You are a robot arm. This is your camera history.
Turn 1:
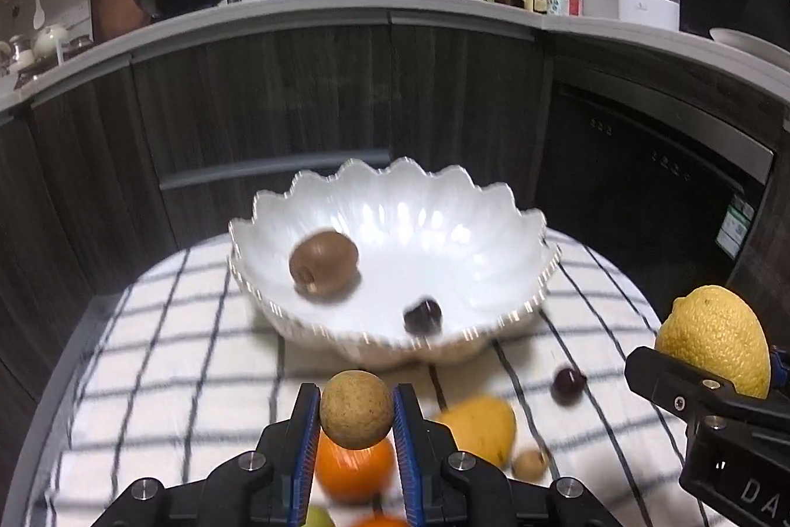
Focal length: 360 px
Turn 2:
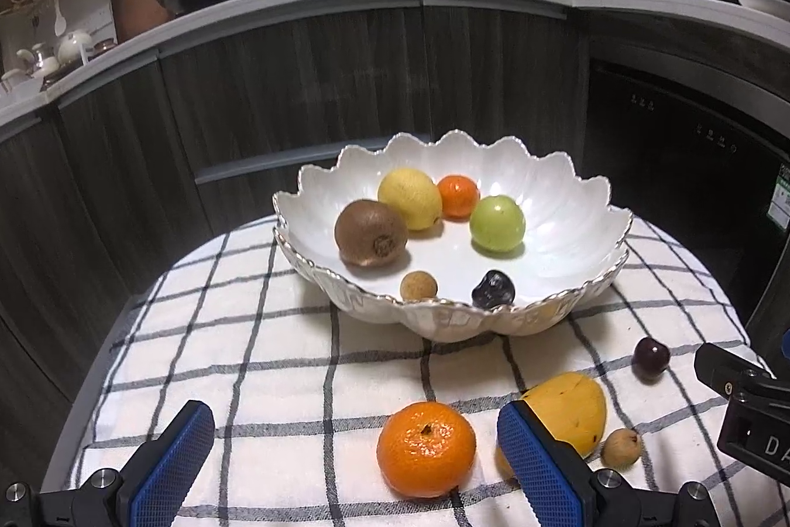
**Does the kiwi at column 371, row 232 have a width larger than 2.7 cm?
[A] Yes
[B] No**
A

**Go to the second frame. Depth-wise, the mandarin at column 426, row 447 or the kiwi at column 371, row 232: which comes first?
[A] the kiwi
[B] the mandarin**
B

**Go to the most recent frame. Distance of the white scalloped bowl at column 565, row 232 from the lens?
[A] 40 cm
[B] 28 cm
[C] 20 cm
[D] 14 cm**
B

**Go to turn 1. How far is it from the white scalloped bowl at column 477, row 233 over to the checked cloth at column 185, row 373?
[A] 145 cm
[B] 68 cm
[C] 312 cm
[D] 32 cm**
D

